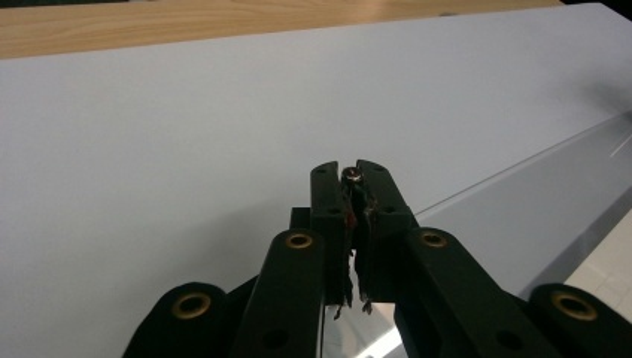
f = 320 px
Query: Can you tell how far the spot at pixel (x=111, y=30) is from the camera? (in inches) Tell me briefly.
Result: It's roughly 9.1 inches from the lens.
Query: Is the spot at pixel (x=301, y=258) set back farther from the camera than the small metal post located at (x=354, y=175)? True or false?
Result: False
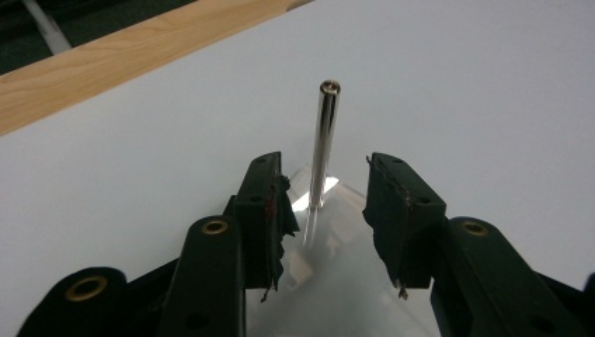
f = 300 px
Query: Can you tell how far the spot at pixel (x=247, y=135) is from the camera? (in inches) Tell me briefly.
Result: It's roughly 6.5 inches from the lens.
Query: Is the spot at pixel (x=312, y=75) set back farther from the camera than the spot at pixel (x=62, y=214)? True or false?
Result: True
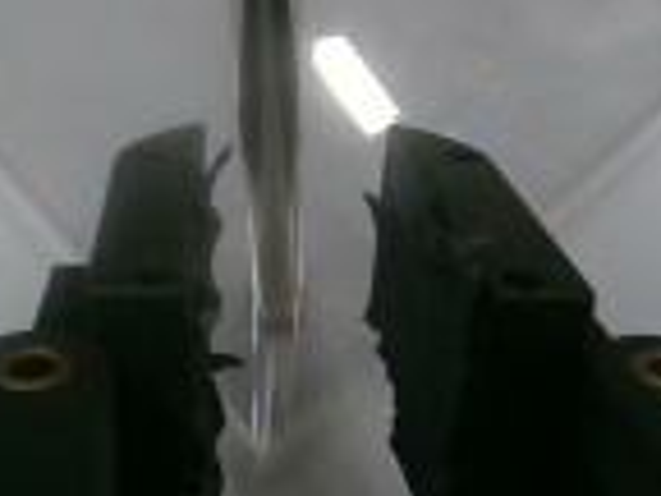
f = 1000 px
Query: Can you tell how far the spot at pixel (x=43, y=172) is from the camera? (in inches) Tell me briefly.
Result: It's roughly 5.7 inches from the lens.
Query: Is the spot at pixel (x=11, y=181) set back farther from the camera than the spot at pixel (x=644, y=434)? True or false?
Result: True
